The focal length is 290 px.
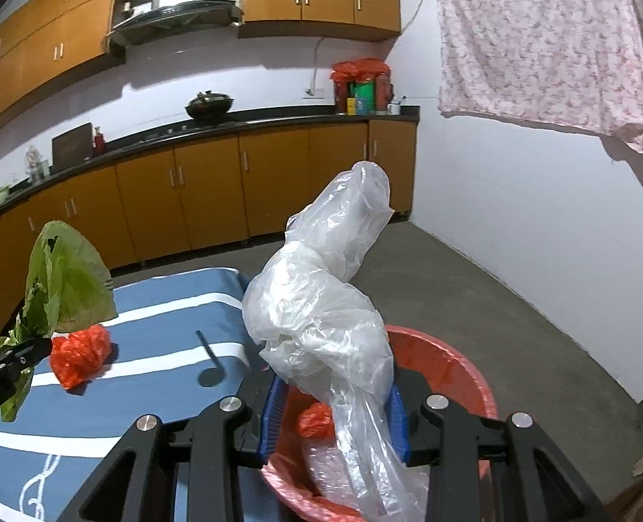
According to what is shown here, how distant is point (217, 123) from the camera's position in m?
1.607

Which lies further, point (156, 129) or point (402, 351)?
point (156, 129)

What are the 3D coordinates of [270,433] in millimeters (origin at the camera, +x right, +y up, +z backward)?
(-15, -49, -71)

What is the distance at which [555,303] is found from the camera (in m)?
0.960

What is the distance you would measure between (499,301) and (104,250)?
2225 millimetres

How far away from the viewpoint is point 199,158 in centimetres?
141.7

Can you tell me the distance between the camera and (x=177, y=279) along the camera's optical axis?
512mm

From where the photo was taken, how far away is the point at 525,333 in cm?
95.9

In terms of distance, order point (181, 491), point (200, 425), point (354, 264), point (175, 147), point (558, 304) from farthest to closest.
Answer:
point (175, 147), point (558, 304), point (181, 491), point (354, 264), point (200, 425)

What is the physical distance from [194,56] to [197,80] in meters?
0.203

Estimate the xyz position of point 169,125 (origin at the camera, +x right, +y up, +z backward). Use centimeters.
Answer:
(-109.0, 97.7, -168.8)

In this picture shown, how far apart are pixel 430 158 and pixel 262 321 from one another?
6.061 feet

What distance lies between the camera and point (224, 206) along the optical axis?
1.592 m

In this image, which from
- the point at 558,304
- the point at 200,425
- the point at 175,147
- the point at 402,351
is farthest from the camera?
the point at 175,147

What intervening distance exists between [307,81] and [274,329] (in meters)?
2.241

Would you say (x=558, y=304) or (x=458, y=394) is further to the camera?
(x=558, y=304)

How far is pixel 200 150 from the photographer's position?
140.1 cm

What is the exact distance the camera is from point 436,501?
0.039m

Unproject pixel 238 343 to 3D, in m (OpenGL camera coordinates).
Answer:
(-0.113, -0.111, -0.368)

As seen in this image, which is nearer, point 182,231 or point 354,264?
point 354,264

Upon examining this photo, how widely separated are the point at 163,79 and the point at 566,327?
9.158ft

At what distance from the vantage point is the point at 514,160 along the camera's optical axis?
3.480 ft

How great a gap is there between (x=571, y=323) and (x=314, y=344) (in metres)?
1.357
